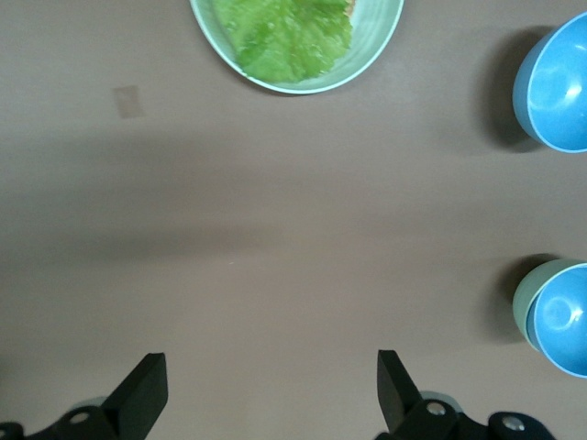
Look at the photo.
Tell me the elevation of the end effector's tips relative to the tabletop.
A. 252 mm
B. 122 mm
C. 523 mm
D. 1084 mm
A
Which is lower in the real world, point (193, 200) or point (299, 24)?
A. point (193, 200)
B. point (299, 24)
A
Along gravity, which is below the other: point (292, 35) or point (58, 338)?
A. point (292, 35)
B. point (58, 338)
B
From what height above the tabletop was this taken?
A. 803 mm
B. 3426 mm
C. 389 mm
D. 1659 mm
C
